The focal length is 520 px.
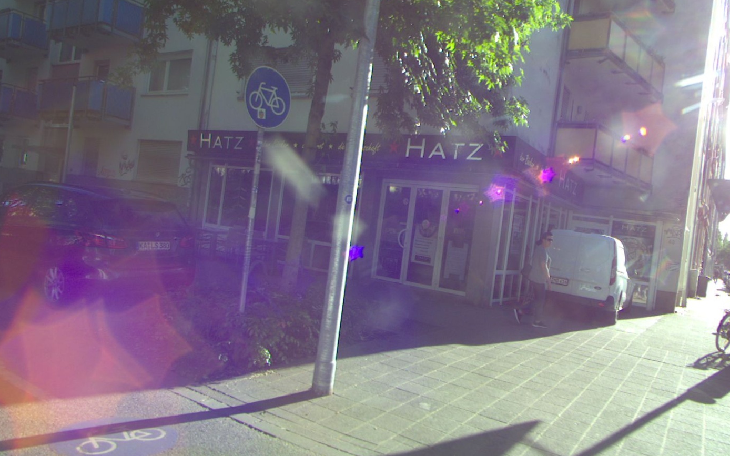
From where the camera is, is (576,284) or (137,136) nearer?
(576,284)

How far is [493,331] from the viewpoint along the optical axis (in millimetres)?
8444

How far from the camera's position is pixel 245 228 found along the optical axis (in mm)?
14368

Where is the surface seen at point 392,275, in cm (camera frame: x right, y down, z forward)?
(80, 128, 1446)

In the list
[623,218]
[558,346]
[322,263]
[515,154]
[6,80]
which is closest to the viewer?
[558,346]

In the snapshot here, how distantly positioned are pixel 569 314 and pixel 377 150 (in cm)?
560

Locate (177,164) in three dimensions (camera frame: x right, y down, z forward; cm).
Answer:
(-591, -192, 1709)

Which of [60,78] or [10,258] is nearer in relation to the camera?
[10,258]

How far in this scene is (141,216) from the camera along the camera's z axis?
302 inches

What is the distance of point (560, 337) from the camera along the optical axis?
854cm

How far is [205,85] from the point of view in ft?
53.5

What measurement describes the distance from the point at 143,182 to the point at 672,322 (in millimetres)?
16566

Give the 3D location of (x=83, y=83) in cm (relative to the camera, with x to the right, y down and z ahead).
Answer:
(-1056, -524, 2061)

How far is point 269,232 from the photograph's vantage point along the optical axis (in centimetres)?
1423

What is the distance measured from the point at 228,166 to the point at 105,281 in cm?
903

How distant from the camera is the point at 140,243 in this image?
7.13m

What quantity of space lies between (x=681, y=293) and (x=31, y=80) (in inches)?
1059

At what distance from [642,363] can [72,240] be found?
796cm

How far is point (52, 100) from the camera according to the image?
1892 cm

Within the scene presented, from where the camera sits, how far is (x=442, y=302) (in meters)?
10.7

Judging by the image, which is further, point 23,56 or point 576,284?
point 23,56

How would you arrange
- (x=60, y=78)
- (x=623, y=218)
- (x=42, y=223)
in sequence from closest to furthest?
(x=42, y=223) → (x=623, y=218) → (x=60, y=78)

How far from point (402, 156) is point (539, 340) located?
499 cm
